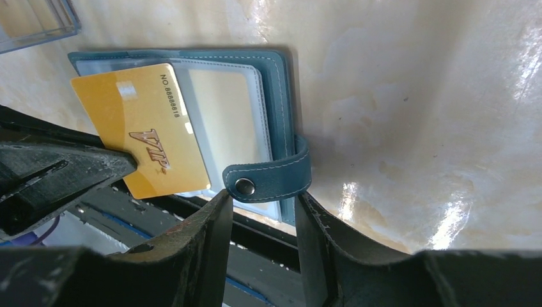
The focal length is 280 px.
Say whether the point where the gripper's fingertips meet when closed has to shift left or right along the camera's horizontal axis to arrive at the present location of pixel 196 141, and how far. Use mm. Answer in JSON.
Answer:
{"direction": "left", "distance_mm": 40}

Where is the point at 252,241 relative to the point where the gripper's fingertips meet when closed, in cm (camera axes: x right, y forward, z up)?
(-1.1, 7.3, -4.9)

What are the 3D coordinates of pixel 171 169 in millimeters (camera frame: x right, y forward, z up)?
(-64, 176, -9)

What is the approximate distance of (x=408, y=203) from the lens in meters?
0.127

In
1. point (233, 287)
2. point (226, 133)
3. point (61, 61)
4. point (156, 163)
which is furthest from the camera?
point (233, 287)

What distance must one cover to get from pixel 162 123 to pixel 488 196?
0.521 ft

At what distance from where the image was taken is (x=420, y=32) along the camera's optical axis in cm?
8.9

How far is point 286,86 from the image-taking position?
0.119 metres

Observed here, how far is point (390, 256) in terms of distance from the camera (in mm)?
65

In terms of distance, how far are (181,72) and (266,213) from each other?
0.099 metres

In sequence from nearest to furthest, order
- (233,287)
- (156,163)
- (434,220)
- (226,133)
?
(434,220), (226,133), (156,163), (233,287)

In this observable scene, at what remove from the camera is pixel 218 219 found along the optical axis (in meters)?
0.102

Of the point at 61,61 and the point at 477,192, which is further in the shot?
the point at 61,61

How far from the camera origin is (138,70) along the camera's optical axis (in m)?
0.139

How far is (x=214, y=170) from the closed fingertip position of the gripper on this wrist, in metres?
0.043

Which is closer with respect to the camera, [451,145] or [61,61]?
[451,145]

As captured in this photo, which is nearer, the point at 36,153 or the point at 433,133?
the point at 433,133

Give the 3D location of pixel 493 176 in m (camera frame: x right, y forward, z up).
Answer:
(0.083, 0.102, -0.008)

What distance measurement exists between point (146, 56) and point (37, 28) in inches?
4.72

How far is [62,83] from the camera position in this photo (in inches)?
8.83

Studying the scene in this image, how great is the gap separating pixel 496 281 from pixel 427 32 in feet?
0.271

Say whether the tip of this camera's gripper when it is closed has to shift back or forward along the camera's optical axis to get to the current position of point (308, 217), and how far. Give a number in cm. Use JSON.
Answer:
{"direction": "back", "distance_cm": 4.7}

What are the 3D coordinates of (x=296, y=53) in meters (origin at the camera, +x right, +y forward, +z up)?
(0.011, 0.114, 0.042)

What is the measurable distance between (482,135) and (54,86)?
30.0 centimetres

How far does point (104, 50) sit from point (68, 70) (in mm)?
59

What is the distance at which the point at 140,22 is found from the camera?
147 mm

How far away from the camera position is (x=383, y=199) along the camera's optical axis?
13.3cm
